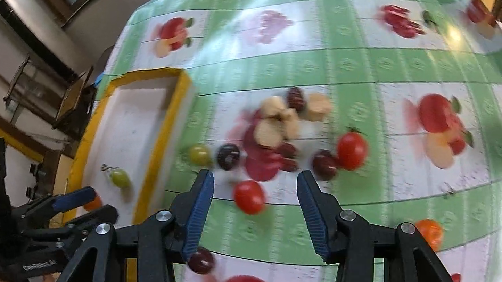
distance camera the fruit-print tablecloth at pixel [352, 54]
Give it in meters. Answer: 0.25 meters.
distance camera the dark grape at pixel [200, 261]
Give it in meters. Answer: 0.16 meters.
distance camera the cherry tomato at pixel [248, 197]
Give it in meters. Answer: 0.18 meters.
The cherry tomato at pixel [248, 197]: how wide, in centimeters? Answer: 3 centimeters.
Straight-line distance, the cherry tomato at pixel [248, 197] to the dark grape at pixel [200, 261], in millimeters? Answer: 80 millimeters.
